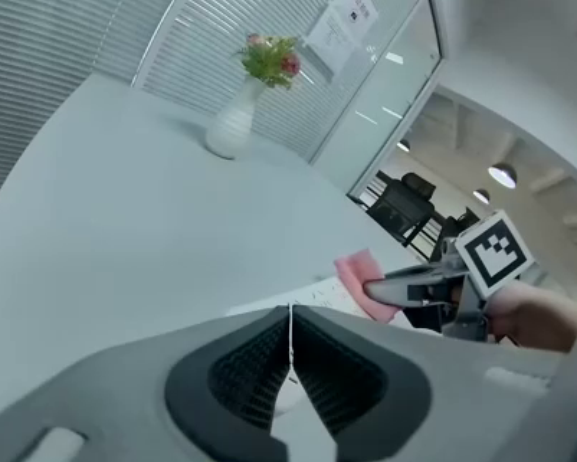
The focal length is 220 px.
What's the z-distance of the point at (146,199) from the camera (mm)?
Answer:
about 234 mm
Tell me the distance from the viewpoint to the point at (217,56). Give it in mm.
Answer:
about 668 mm
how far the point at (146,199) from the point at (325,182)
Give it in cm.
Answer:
about 83.7 cm
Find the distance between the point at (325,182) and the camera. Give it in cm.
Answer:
about 97.3 cm
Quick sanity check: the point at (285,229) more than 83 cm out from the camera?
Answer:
no
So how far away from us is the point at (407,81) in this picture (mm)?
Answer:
about 1564 mm
